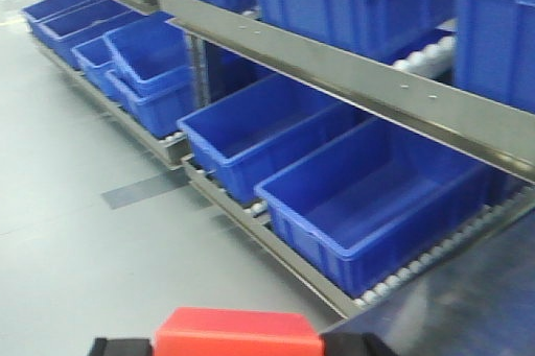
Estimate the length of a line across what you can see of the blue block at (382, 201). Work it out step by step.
Physical size: about 35.4 cm
Edges: (339, 137), (419, 254)
Apparent size = sqrt((419 - 339)^2 + (254 - 137)^2) = 142 px
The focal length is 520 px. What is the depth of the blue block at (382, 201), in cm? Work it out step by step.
Depth = focal length * physical size / apparent size = 520 * 35.4 / 142 = 129.6 cm
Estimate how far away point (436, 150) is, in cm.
130.7
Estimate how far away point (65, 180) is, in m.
2.02
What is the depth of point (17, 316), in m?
1.47
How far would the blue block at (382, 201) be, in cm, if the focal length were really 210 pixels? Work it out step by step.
Depth = focal length * physical size / apparent size = 210 * 35.4 / 142 = 52.4 cm
